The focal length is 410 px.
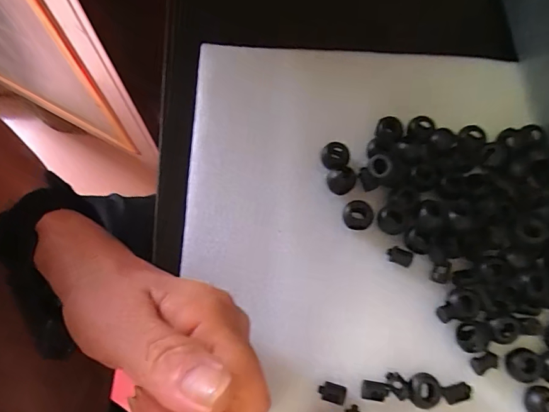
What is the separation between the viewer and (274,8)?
1.117 ft

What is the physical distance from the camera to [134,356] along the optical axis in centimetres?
14.7

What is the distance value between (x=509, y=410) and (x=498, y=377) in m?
0.02

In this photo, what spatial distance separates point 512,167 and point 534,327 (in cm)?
9.2

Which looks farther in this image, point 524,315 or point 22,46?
point 22,46

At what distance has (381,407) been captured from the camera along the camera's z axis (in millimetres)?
217

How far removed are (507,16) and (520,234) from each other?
0.23m

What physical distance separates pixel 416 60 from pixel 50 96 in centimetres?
79.6

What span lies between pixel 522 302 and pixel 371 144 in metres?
0.12

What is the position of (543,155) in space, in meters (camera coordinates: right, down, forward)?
(0.162, -0.030, 0.250)

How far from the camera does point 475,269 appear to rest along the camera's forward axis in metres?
0.24

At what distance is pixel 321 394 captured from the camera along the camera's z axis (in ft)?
0.72

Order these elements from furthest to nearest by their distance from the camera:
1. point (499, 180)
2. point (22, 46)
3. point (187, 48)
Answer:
point (22, 46) → point (187, 48) → point (499, 180)

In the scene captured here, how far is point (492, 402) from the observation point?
22.1 cm

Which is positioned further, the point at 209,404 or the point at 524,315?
the point at 524,315

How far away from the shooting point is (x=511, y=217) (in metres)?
0.24

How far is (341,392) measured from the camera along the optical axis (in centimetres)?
21.8

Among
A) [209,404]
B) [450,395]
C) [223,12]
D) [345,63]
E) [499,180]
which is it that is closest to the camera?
[209,404]

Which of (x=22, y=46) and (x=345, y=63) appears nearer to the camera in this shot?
(x=345, y=63)

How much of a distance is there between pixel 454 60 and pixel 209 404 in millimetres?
269

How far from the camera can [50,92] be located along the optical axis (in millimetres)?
827

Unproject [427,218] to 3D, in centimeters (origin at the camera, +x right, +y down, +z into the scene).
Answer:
(8.7, 0.7, 23.4)

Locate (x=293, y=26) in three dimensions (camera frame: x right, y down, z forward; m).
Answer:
(0.016, -0.150, 0.347)
